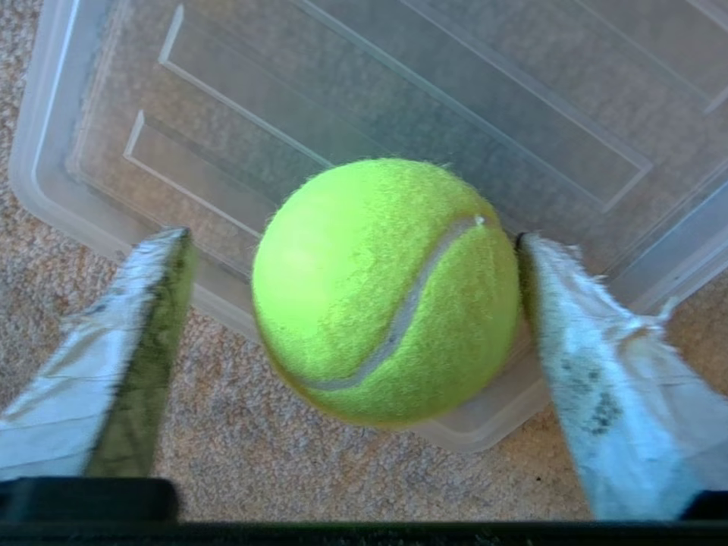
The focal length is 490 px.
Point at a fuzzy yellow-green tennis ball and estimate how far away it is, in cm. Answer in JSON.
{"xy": [387, 290], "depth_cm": 9.5}
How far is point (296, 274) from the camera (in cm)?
10.2
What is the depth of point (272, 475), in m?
0.217
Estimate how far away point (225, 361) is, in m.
0.190
